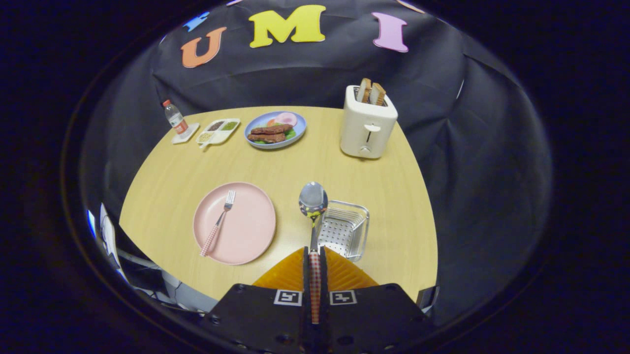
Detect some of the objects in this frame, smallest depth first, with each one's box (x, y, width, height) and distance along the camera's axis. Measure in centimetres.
- pink plate: [193, 182, 83, 83], 28.9 cm
- metal wire basket: [317, 200, 52, 62], 30.1 cm
- white toaster: [341, 86, 57, 73], 31.5 cm
- bread slice: [355, 78, 16, 25], 32.6 cm
- bread slice: [369, 83, 17, 23], 33.4 cm
- grilled meat: [248, 133, 37, 10], 42.2 cm
- grilled meat: [251, 124, 42, 11], 44.5 cm
- blue oval plate: [244, 111, 63, 38], 48.8 cm

